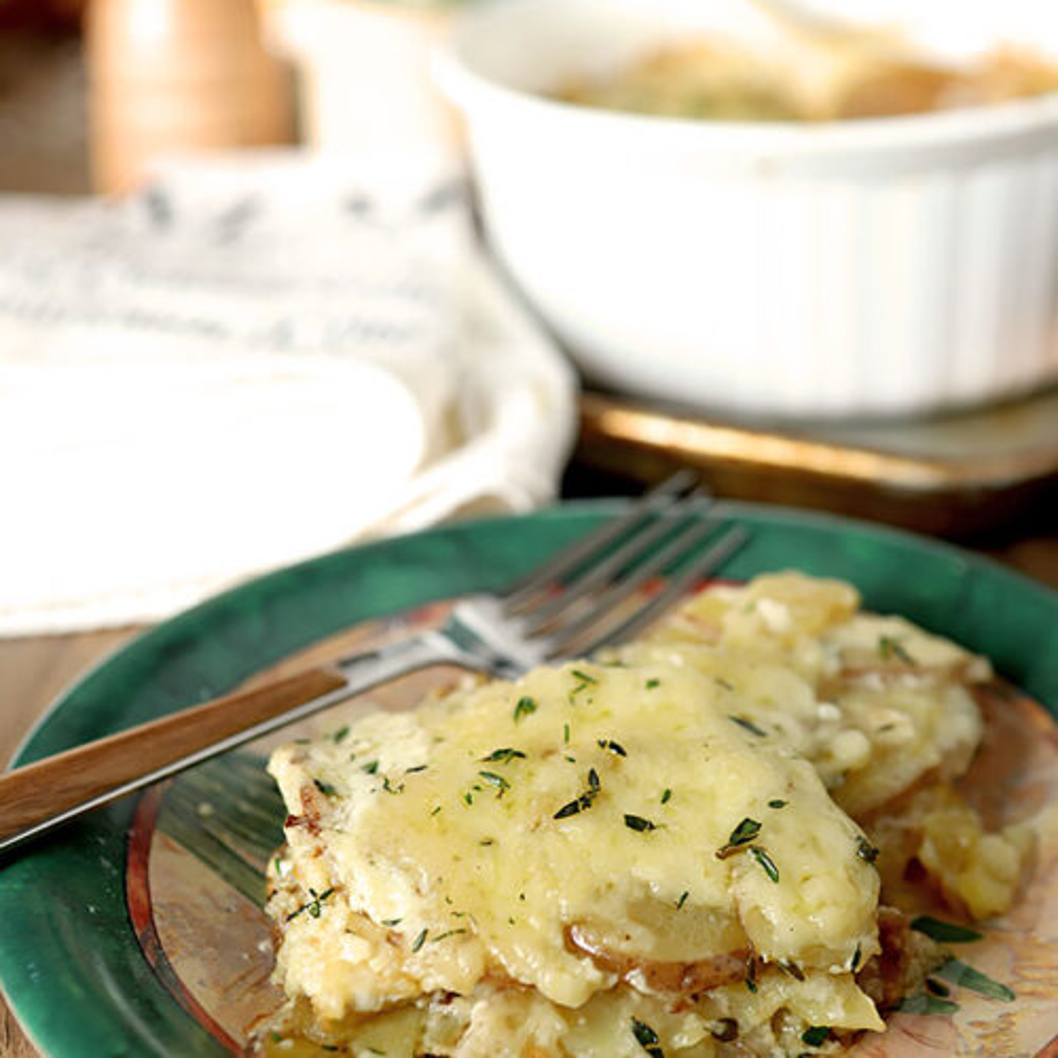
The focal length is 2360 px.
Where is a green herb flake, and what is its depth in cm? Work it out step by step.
Pixel: (974, 980)
Opposite edges: (940, 968), (1014, 997)
Size in the image = √((1014 − 940)² + (997 − 968)²) = 79 px
Physical size ≈ 1.4 cm
Distance = focal length × physical size / size in the image = 2360 × 1.4 / 79 = 41.8 cm
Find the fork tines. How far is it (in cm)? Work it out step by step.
Pixel: (625, 570)
Opposite edges: (523, 633), (712, 506)
Size in the image = √((712 − 523)² + (633 − 506)²) = 228 px
Physical size ≈ 4.9 cm
Distance = focal length × physical size / size in the image = 2360 × 4.9 / 228 = 50.7 cm
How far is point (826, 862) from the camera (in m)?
0.39
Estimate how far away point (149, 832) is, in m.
0.43
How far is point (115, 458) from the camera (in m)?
0.55
